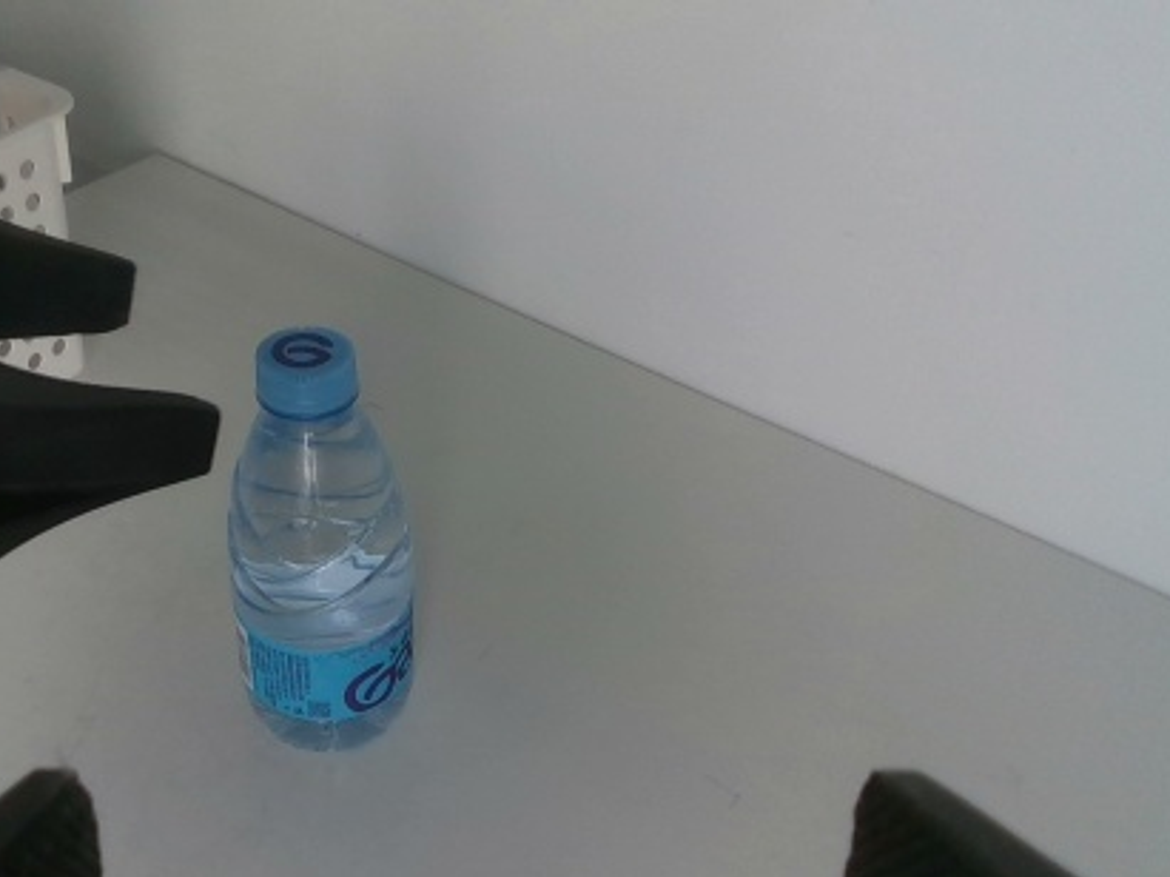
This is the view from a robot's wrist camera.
Would a sleeve tailored to the bottle @ (x=317, y=525) be too loose on the blue cap @ (x=306, y=354)?
1: yes
2: no
1
If a horizontal line sweeps down the photo from its top edge, which would it touch first, the blue cap @ (x=306, y=354) or the bottle @ (x=317, y=525)?
1: the blue cap
2: the bottle
1
To move the blue cap @ (x=306, y=354) toward the middle of the image, do I slide it right or left?
1: left
2: right
2
If the image is read out row by row starting from the top, is the bottle @ (x=317, y=525) reached after the blue cap @ (x=306, y=354)?
1: no
2: yes
2
